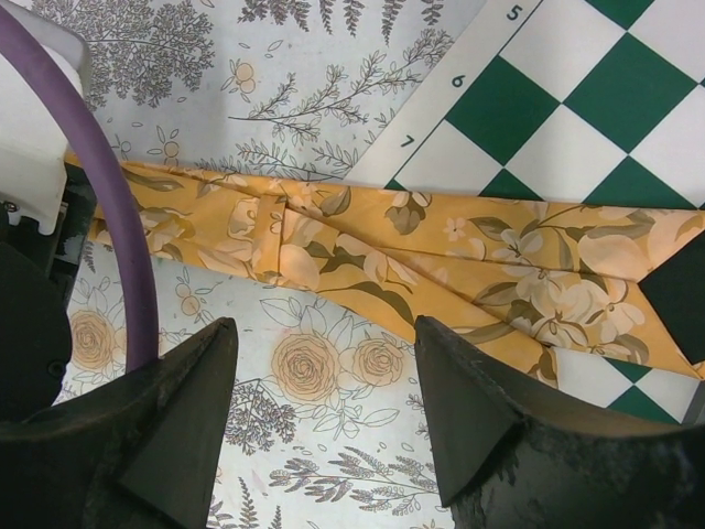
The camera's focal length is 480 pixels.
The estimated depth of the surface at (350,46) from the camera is 0.24 m.
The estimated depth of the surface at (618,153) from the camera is 0.22 m.
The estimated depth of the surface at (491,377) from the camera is 0.10 m.
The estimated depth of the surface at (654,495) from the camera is 0.05 m.
